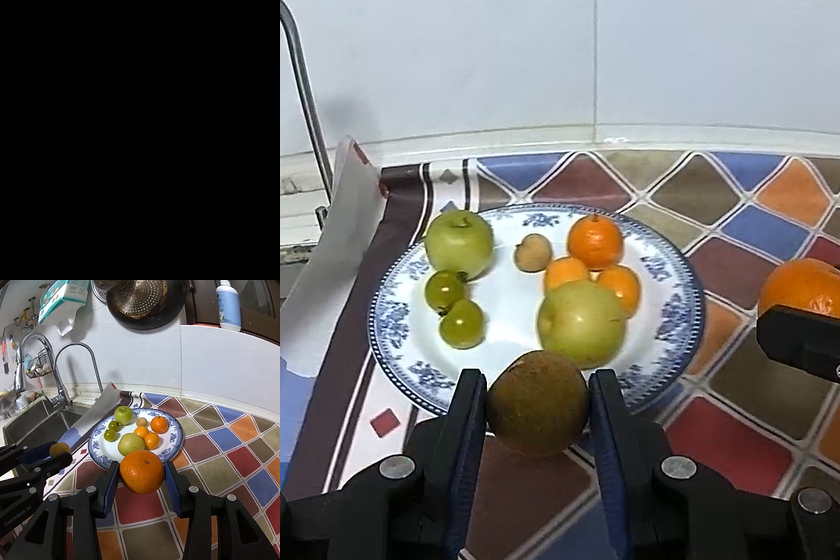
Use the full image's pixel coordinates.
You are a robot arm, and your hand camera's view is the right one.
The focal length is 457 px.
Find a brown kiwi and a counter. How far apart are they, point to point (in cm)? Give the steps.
Brown kiwi: at (539, 412), depth: about 10.8 cm
Counter: at (802, 238), depth: about 35.6 cm
Difference across the image: about 24.3 cm
Depth difference = 35.6 - 10.8 = 24.8 cm
Distance = sqrt(difference across the image^2 + depth difference^2) = sqrt(24.3^2 + 24.8^2) = 34.7 cm
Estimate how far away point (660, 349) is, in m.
0.254
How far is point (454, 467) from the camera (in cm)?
8.1
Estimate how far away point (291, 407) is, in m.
0.246
